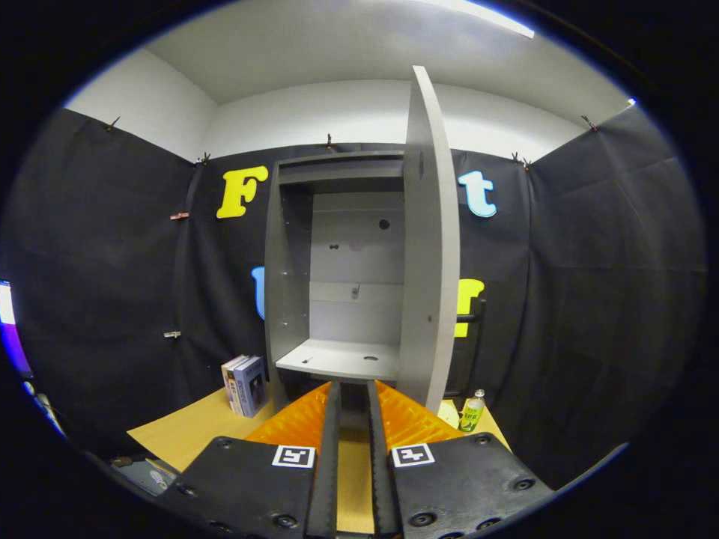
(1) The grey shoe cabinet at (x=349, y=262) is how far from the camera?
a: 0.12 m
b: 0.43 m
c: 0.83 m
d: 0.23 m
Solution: c: 0.83 m
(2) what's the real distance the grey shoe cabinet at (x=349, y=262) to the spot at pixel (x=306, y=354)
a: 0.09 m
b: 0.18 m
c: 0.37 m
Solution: c: 0.37 m
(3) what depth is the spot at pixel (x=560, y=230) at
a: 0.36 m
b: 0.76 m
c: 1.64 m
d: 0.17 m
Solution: b: 0.76 m
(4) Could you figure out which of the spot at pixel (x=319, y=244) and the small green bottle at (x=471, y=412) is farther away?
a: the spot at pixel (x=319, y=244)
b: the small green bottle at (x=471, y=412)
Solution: a: the spot at pixel (x=319, y=244)
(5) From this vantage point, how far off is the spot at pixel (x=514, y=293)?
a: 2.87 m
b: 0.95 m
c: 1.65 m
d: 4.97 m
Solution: b: 0.95 m
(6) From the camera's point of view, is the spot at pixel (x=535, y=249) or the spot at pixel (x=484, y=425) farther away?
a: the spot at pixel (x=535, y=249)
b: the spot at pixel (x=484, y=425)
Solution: a: the spot at pixel (x=535, y=249)
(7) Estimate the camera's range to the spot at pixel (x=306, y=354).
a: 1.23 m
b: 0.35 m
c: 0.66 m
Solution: c: 0.66 m
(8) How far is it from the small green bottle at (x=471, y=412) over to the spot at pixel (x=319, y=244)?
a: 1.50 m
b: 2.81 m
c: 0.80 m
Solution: c: 0.80 m
